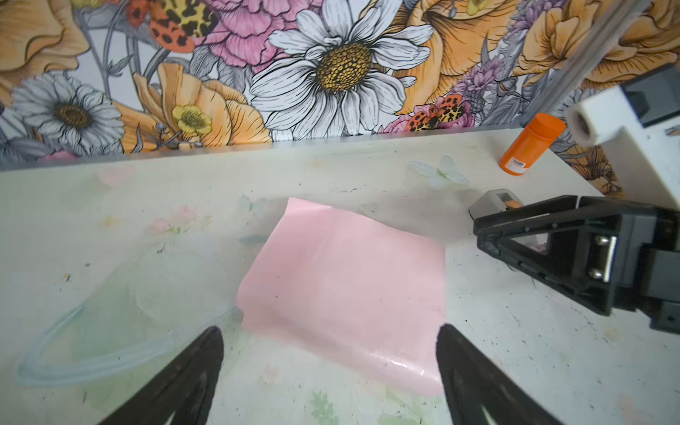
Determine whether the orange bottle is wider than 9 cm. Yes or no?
No
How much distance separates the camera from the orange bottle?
Maybe 43.9 cm.
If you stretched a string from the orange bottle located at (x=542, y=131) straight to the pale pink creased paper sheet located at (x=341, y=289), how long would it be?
Best guess: 47.4 cm.
